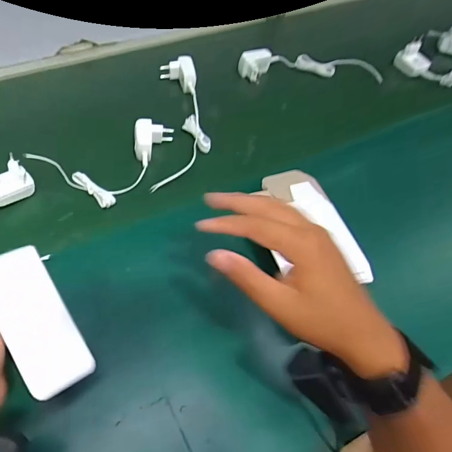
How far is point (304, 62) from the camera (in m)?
0.693
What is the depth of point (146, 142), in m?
0.554
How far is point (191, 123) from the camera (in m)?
0.595
